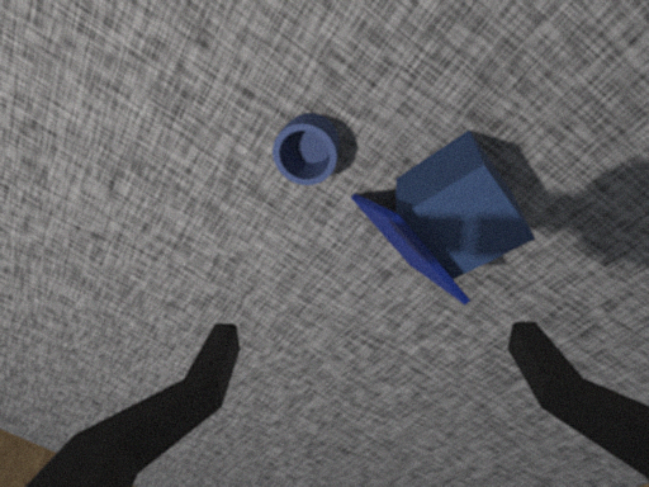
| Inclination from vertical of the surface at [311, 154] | 90° |
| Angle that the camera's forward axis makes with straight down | 35° |
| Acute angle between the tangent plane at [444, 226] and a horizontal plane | 0° |
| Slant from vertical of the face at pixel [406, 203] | 1° |
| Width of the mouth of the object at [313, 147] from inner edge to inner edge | 0.029 meters |
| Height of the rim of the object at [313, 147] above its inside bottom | 0.022 meters |
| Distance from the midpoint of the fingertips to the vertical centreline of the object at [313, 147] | 0.045 meters |
